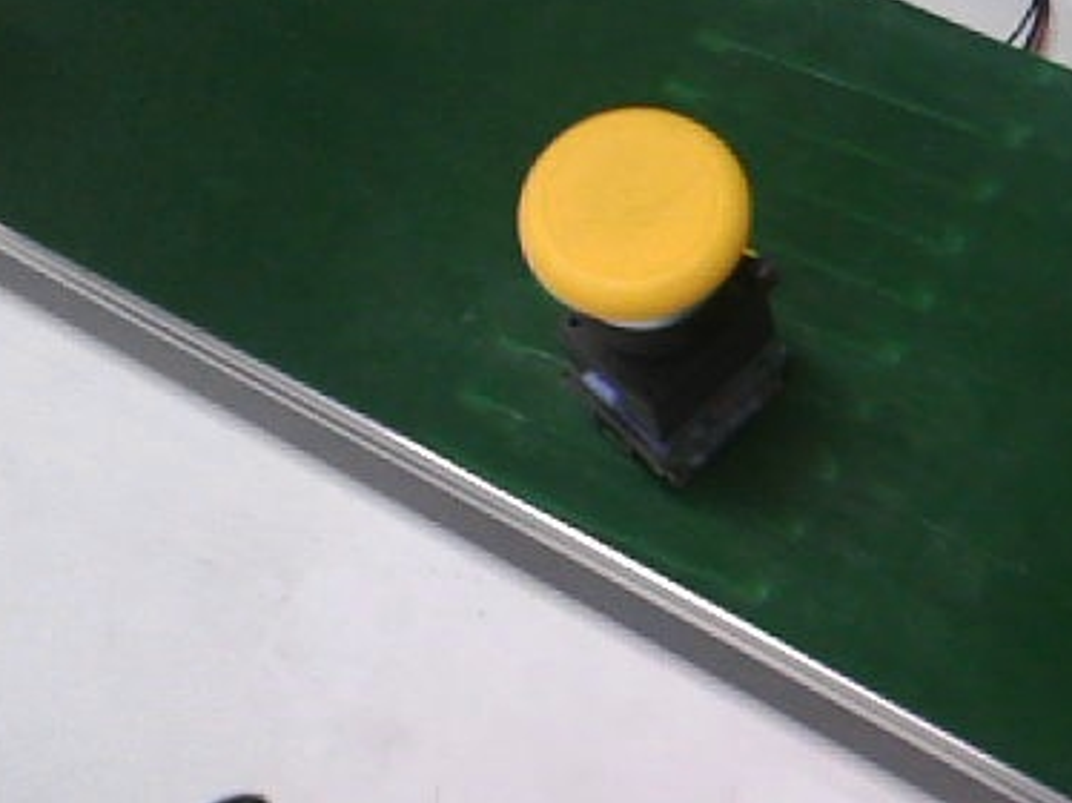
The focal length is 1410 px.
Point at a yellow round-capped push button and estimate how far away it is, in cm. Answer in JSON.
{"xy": [634, 210], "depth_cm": 22.0}
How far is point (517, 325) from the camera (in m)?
0.301
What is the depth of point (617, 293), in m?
0.218
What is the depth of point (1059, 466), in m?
0.282
